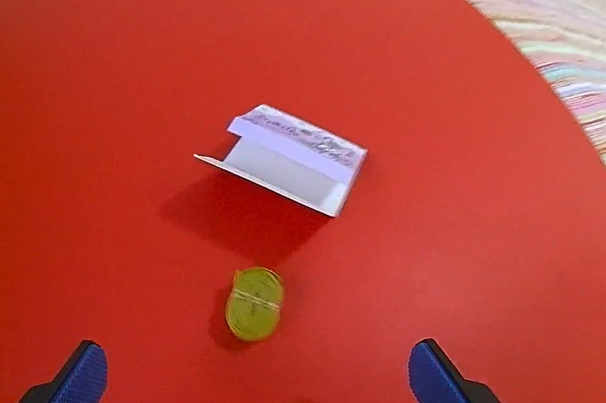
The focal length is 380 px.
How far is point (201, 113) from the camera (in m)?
0.204
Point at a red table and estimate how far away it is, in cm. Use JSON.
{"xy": [108, 88], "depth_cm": 21.1}
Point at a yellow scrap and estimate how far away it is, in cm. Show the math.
Location: (254, 304)
Endpoints: (246, 341), (261, 267)
Span in pixels = √((261 − 246)² + (341 − 267)²) = 76 px
True span ≈ 3.1 cm
Distance = focal length × true span / span in pixels = 380 × 3.1 / 76 = 15.5 cm
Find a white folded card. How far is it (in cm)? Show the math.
Location: (291, 161)
Endpoints: (228, 129), (353, 184)
Span in pixels = √((353 − 228)² + (184 − 129)²) = 137 px
True span ≈ 6.5 cm
Distance = focal length × true span / span in pixels = 380 × 6.5 / 137 = 18.0 cm
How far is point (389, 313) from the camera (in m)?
0.162
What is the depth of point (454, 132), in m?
0.211
